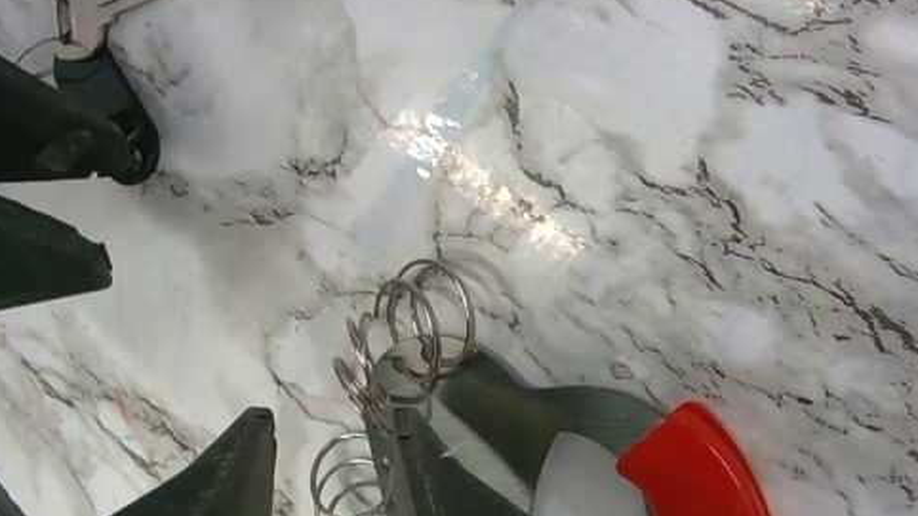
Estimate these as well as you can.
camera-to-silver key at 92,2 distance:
20.3 cm
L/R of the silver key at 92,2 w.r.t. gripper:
left
